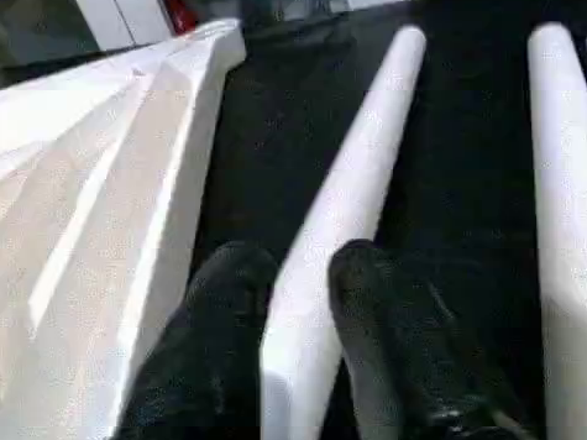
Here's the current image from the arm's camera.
What's the camera depth reading for the point at <205, 246> in cm?
Answer:
28.7
From the camera, how far is the point at <316, 249> in cm?
Answer:
21.6
Depth of the point at <194, 333> from the viewer in cm?
Answer:
8.1
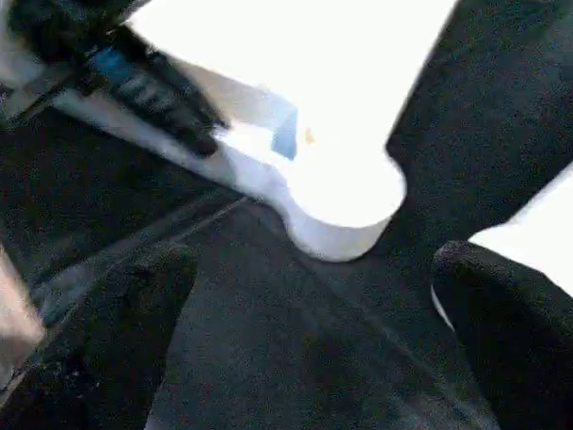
What's the camera depth reading for the point at <496, 288> in cm?
Answer:
7.3
From the camera, how far is the point at <505, 303> in cm?
Answer:
7.1
Depth of the point at <539, 344> from the viewer in cm?
Answer:
6.3
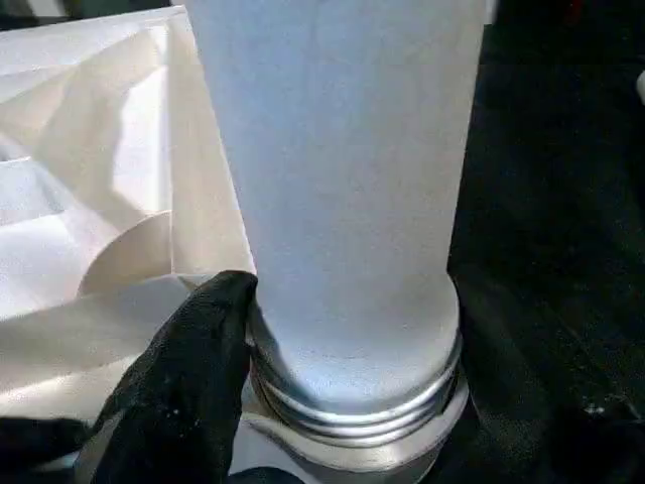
What's the camera depth reading for the corner socket at <354, 444> in cm?
Answer:
8.0
From the camera, how far is the point at <346, 448> in cm?
Answer:
8.1
Depth of the point at <321, 128> from the viewer in cm?
Answer:
4.9
